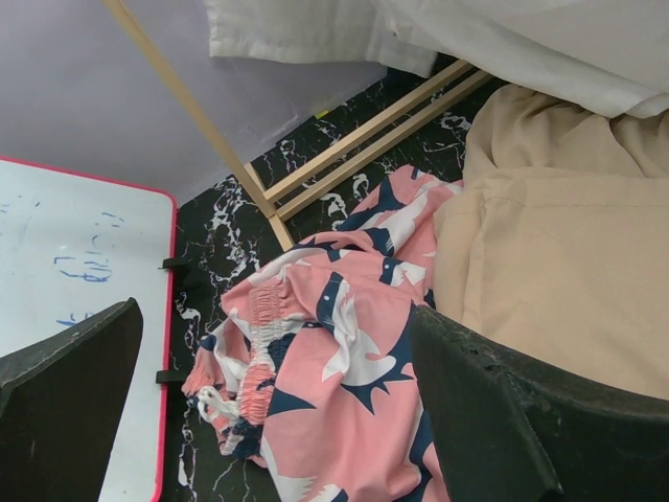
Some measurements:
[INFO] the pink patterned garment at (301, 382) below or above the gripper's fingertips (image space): Below.
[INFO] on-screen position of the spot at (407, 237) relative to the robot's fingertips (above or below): Above.
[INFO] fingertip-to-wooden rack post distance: 0.402 meters.
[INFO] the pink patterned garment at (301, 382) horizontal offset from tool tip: 0.019 meters right.
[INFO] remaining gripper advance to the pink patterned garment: 0.061 meters.
